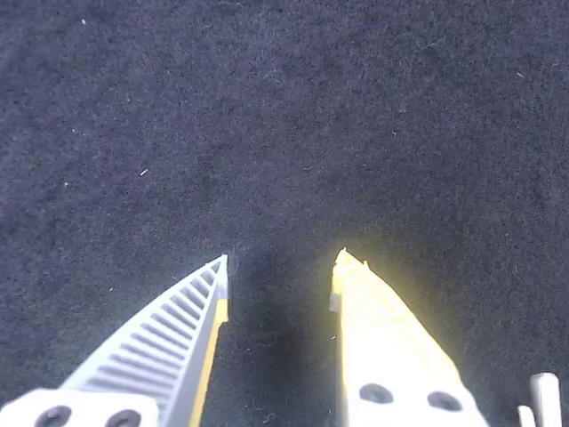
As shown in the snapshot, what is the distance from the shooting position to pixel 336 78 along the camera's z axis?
0.156 metres

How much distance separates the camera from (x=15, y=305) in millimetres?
138

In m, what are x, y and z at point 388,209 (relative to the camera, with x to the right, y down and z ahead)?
(0.046, 0.001, 0.164)

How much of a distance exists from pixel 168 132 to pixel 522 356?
0.582 feet

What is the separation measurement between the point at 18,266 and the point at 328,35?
13.9 centimetres

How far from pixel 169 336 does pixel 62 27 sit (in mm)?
112

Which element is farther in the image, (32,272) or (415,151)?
(415,151)

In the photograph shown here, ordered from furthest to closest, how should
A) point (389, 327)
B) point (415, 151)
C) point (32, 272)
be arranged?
point (415, 151) → point (32, 272) → point (389, 327)

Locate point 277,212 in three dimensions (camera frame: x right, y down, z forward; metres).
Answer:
(0.001, 0.002, 0.154)

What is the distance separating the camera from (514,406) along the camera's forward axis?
18.0 cm

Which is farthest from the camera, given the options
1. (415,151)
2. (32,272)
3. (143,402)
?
(415,151)

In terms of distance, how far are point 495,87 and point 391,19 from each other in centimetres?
5.4

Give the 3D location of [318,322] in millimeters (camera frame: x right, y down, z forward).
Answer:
(17, 45, 160)

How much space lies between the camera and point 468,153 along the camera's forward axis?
6.67 inches

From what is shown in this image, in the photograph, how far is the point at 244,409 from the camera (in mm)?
156

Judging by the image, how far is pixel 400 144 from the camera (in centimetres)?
16.3

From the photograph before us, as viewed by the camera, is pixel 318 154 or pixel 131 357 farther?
pixel 318 154

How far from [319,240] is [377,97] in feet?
0.200

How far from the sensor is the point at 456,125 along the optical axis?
0.168 meters

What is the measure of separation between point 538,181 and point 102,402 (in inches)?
7.31

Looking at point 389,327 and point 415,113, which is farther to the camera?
point 415,113

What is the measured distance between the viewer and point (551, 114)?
0.177 m

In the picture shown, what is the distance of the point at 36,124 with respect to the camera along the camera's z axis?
0.450ft
